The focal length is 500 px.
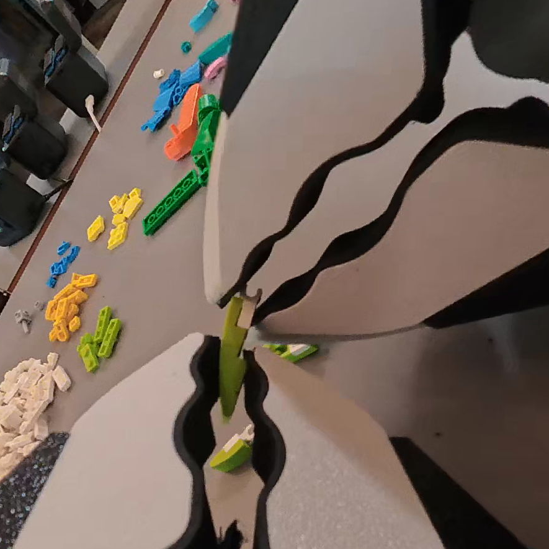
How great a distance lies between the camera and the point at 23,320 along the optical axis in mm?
390

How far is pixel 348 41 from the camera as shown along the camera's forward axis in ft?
0.33

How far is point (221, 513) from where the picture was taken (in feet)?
0.55

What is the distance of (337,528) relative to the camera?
70 mm

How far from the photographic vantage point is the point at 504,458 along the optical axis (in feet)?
0.41

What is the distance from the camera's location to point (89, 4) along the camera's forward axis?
5.00 meters

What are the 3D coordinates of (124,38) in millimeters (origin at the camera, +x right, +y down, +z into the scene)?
(-177, -253, 633)

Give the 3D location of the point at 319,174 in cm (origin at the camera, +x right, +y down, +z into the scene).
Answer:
(0.8, -1.8, 11.2)

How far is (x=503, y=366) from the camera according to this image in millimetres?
141

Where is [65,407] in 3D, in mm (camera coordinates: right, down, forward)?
(-130, 83, 285)

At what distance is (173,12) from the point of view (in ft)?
1.80

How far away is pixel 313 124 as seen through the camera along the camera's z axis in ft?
0.35
